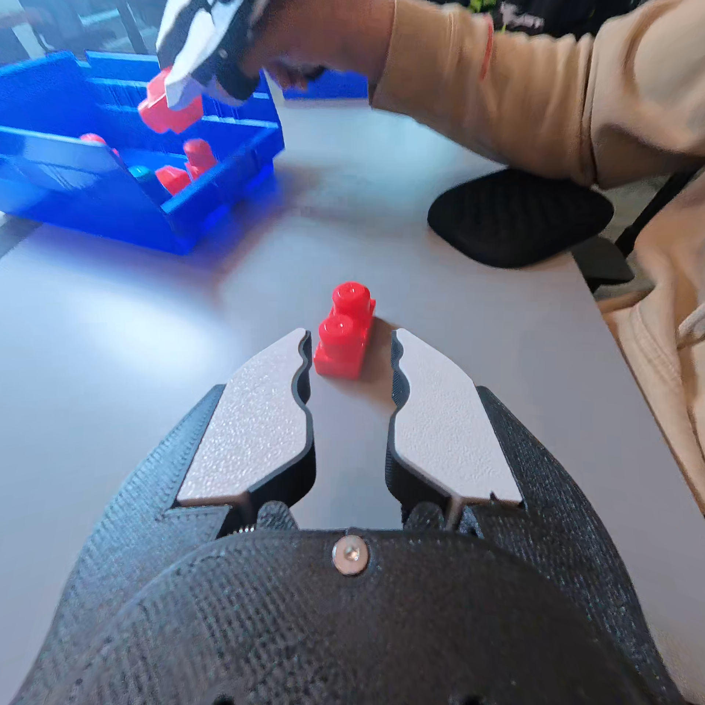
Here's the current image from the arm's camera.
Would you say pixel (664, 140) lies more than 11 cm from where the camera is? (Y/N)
Y.
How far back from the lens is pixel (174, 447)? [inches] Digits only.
2.9
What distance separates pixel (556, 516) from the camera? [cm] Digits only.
6.0
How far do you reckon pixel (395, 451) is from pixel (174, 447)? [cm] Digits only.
5.4
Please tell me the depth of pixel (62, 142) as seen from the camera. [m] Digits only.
0.213
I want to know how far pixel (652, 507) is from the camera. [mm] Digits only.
158
